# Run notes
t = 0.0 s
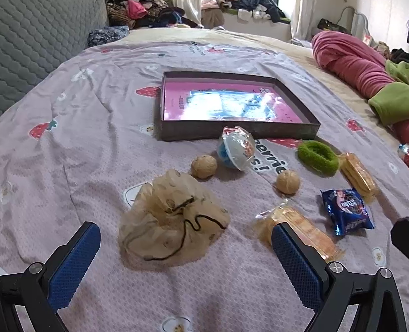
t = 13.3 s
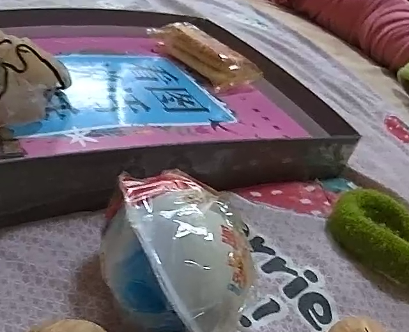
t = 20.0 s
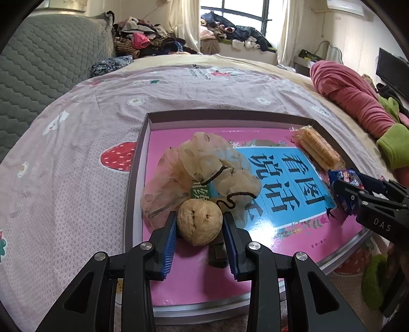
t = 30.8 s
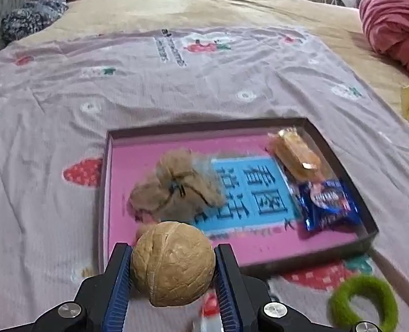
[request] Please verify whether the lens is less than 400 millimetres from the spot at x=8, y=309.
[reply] yes
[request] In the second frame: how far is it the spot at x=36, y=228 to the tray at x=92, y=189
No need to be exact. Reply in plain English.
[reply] Straight-line distance, the spot at x=36, y=228 to the tray at x=92, y=189: 31 millimetres.
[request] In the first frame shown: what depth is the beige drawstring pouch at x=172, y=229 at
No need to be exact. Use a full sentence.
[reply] The beige drawstring pouch at x=172, y=229 appears at a camera distance of 167 millimetres.
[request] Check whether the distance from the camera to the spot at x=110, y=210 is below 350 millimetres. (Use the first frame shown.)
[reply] yes
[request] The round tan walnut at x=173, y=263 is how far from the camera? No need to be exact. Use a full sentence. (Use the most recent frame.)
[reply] The round tan walnut at x=173, y=263 appears at a camera distance of 100 millimetres.
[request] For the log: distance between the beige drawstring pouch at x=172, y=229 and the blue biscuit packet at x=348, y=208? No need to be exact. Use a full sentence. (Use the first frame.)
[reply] Taking depth into account, the beige drawstring pouch at x=172, y=229 and the blue biscuit packet at x=348, y=208 are 206 millimetres apart.
